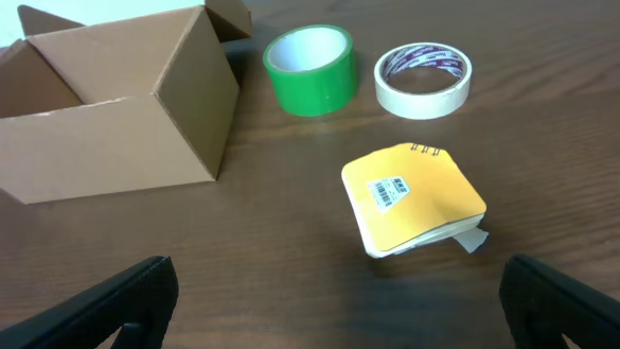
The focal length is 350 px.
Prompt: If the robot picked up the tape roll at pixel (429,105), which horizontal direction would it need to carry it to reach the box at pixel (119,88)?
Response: left

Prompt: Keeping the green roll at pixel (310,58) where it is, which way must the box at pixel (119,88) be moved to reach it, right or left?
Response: right

